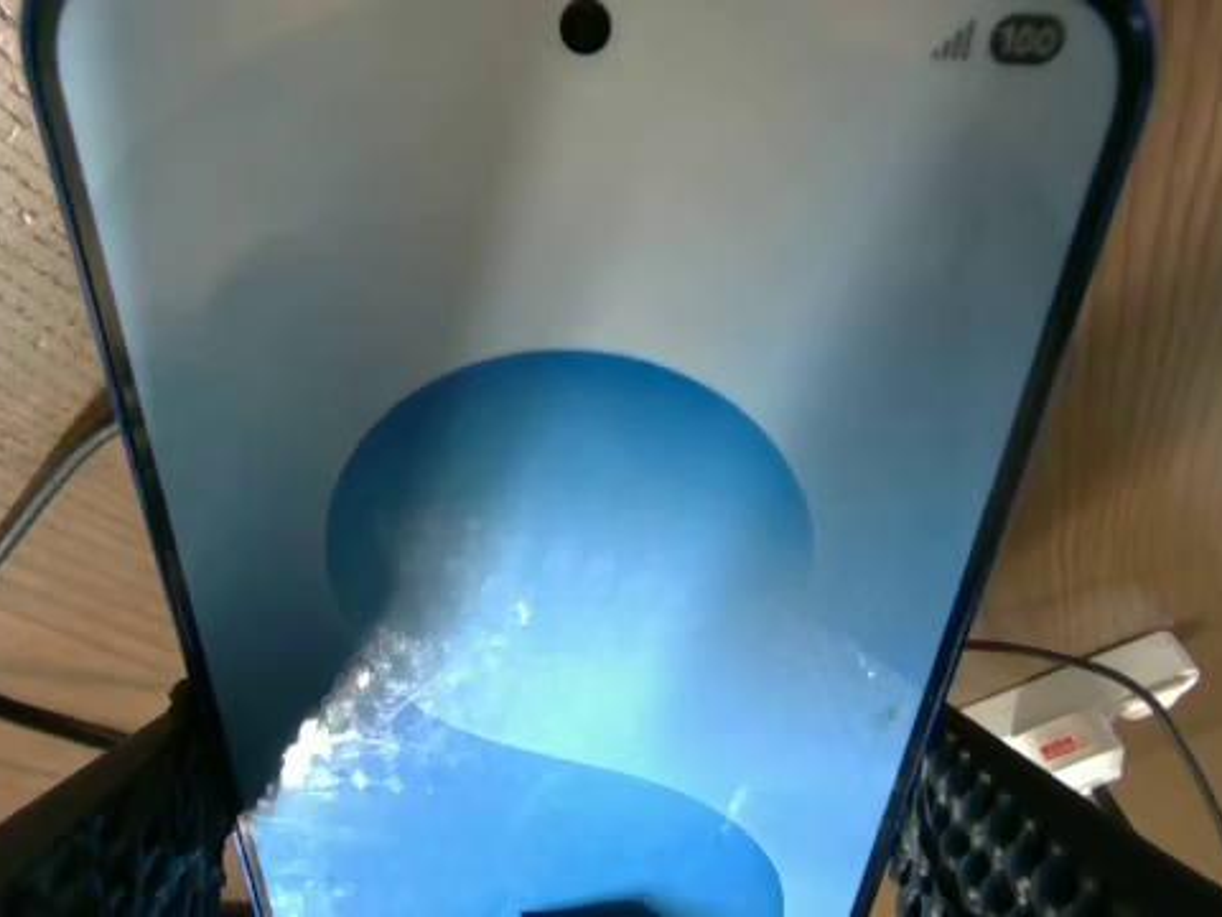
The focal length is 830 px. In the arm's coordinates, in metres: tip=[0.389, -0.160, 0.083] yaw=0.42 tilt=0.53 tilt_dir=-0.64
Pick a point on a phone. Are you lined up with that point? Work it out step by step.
Phone: pixel (581, 281)
Going straight down, the gripper lands at: (560, 752)
Gap right in the picture: about 0.007 m
Gap up in the picture: about 0.054 m
Picture right, in the arm's axes = (cos(yaw), sin(yaw)) = (cos(0.42), sin(0.42)) = (0.913, 0.408)
Picture up, in the arm's axes = (-sin(yaw), cos(yaw)) = (-0.408, 0.913)
Move = gap right * picture right + gap up * picture up = 0.007 * (0.913, 0.408) + 0.054 * (-0.408, 0.913) = (-0.016, 0.052) m
Goal = tip + move = (0.389, -0.160) + (-0.016, 0.052) = (0.373, -0.108) m
Distance to move = sqrt((-0.016)^2 + 0.052^2) = 0.054 m
Lined up (within 0.02 m)? 0.054 >= 0.02, so no
